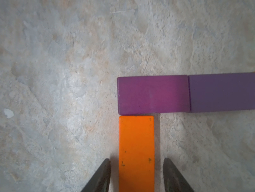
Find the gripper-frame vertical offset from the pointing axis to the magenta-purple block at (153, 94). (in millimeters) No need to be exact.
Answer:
up 52 millimeters
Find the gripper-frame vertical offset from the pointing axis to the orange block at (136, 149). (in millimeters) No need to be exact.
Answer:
up 17 millimeters
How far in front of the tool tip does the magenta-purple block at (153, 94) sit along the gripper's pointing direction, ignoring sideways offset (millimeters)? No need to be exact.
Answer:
22 millimeters
